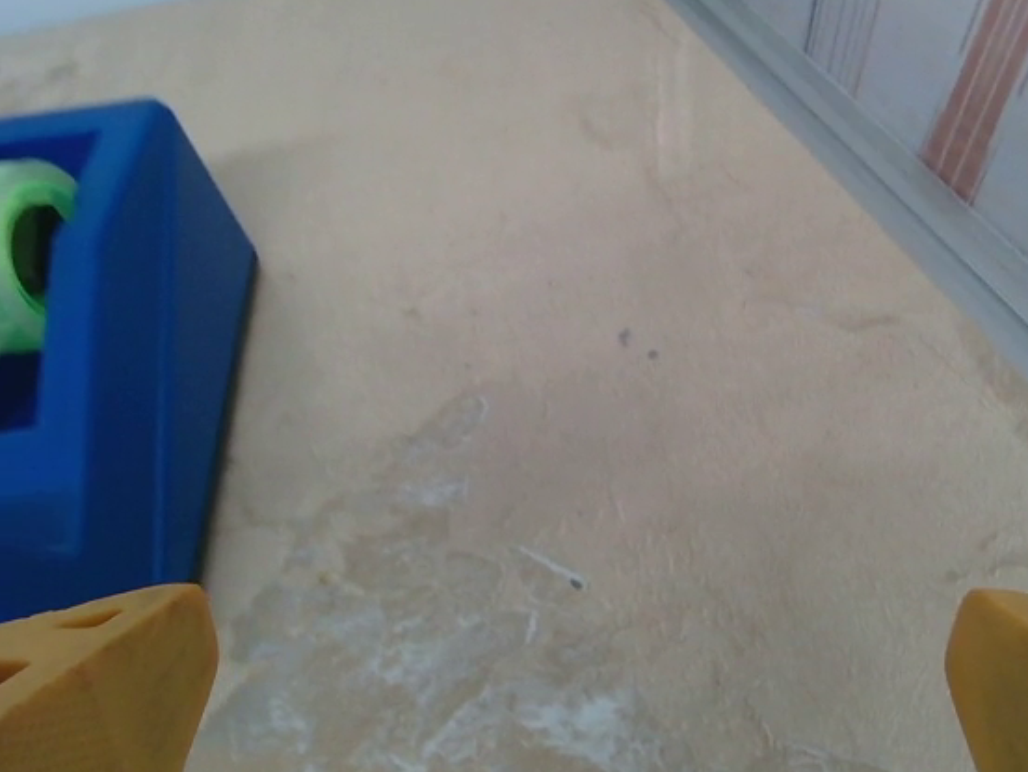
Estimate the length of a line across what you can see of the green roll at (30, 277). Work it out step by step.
Physical span ≈ 4.5 cm
Edge pixels: (30, 160), (30, 350)
Apparent span = 350 - 160 = 190 px
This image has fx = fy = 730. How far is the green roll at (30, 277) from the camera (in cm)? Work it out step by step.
Distance from the camera = focal length · physical span / apparent span = 730 · 4.5 / 190 = 17.3 cm
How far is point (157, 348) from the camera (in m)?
0.184
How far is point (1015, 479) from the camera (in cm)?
19.4
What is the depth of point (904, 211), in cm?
28.3
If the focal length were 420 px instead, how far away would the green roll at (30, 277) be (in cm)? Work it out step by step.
Distance from the camera = focal length · physical span / apparent span = 420 · 4.5 / 190 = 9.9 cm
